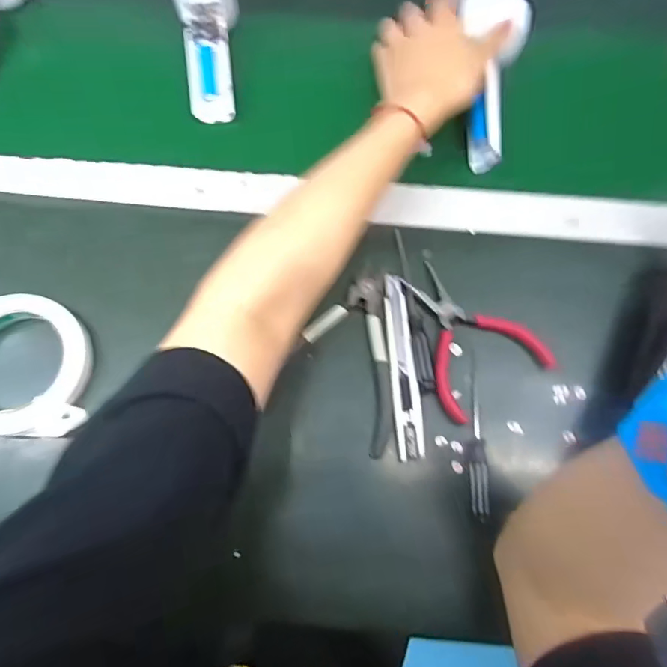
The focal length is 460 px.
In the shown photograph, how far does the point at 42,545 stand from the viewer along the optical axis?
145mm

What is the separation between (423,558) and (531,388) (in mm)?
152

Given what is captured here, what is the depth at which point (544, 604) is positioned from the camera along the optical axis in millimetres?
246

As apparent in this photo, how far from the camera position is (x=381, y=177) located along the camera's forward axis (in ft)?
1.121

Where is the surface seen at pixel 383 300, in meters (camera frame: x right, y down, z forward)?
(0.040, -0.024, 0.366)

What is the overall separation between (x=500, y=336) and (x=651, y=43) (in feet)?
1.390

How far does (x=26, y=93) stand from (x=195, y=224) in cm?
62.3

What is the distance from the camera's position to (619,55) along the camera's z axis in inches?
22.24

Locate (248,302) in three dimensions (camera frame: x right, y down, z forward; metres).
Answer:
(-0.046, -0.016, 0.246)

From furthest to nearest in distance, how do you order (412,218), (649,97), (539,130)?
1. (539,130)
2. (649,97)
3. (412,218)

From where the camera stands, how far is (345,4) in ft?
2.743

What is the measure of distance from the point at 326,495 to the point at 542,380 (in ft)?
0.622

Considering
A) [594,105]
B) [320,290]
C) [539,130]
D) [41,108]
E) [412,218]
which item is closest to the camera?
[320,290]

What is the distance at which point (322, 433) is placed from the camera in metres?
0.366

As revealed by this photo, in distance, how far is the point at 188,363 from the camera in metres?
0.209

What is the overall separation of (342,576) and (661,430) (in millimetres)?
259

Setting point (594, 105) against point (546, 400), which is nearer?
point (546, 400)

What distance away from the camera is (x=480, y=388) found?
349mm

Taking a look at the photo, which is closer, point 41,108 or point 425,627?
point 425,627

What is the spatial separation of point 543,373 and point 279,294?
8.60 inches

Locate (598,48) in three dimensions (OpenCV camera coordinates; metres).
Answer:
(0.321, -0.343, 0.584)

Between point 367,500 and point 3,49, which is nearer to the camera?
point 367,500

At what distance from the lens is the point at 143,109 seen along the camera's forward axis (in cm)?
90.4
